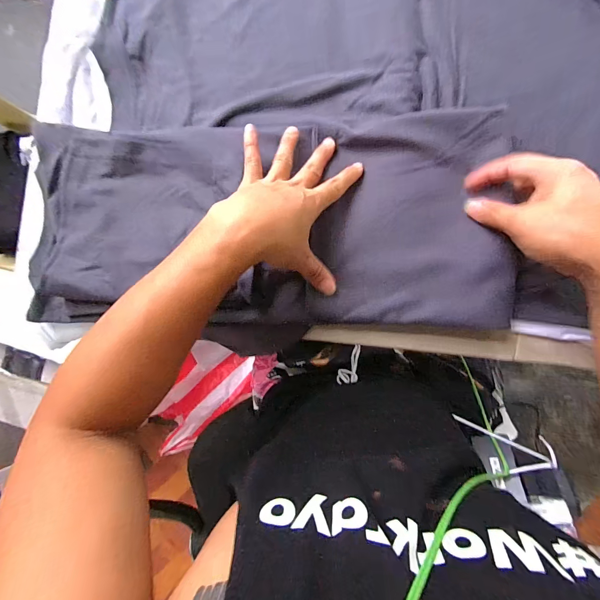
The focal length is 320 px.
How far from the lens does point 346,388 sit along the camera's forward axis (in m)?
0.476

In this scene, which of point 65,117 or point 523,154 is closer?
point 523,154

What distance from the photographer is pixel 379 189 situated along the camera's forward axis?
1.098 feet

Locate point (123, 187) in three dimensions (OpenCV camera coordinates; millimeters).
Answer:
(-199, -127, 357)

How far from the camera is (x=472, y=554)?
193 mm

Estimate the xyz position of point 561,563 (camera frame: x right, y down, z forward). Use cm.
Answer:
(15.6, 15.7, 18.9)

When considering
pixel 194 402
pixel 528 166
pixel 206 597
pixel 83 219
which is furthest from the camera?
pixel 194 402

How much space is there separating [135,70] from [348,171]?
0.296 meters

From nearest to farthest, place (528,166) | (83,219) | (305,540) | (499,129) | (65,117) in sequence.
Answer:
(305,540) < (528,166) < (499,129) < (83,219) < (65,117)

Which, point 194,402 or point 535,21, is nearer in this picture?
point 535,21

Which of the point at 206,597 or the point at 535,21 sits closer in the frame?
the point at 206,597

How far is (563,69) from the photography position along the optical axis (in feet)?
1.111

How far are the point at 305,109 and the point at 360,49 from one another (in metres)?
0.093

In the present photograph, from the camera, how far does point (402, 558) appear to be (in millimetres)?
190

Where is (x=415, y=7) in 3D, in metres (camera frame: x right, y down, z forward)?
(0.131, -0.330, 0.356)

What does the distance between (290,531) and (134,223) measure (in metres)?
0.330

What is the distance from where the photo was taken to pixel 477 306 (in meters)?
0.305

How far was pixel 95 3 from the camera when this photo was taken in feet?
1.284

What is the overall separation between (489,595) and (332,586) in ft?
0.275

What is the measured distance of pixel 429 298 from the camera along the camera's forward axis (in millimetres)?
319

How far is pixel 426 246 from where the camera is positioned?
0.322 m

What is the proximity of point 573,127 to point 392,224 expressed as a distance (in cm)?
21.4

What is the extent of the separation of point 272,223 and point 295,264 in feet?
0.199
